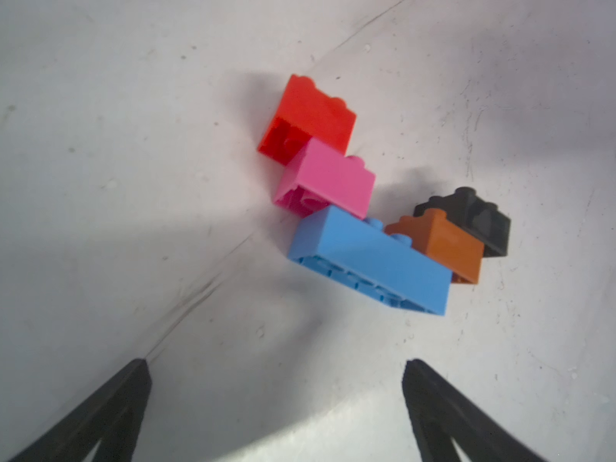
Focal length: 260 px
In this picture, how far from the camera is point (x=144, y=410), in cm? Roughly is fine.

9 centimeters

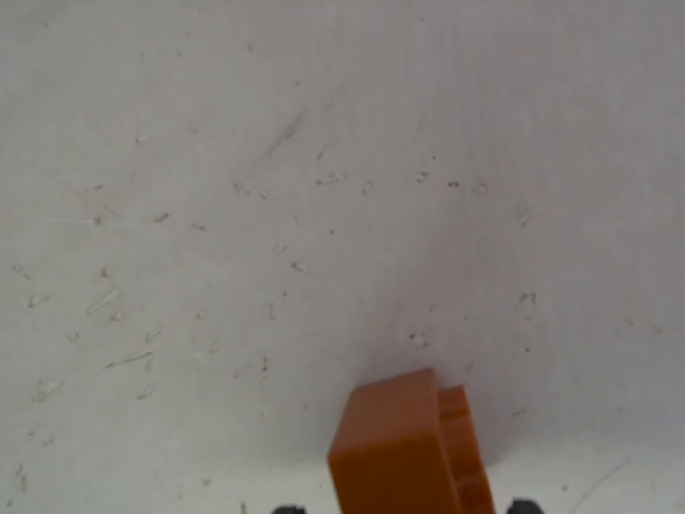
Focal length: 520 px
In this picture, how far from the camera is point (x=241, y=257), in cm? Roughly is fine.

12 centimeters

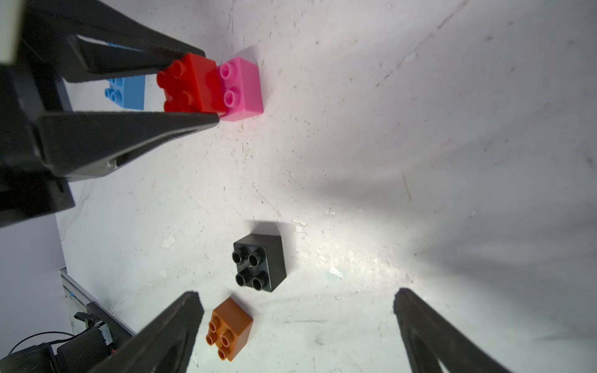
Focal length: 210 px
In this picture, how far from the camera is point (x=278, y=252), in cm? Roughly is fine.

16 centimeters

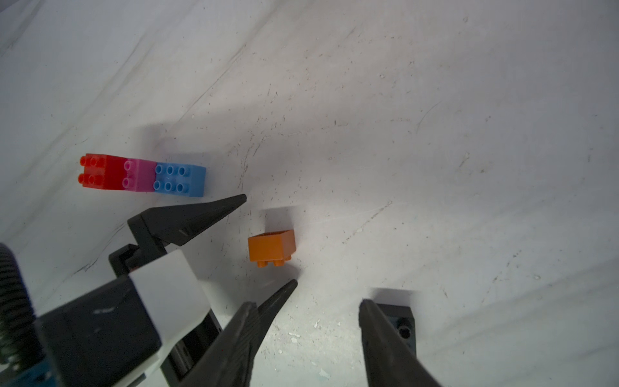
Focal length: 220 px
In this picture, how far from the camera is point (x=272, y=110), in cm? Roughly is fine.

22 centimeters

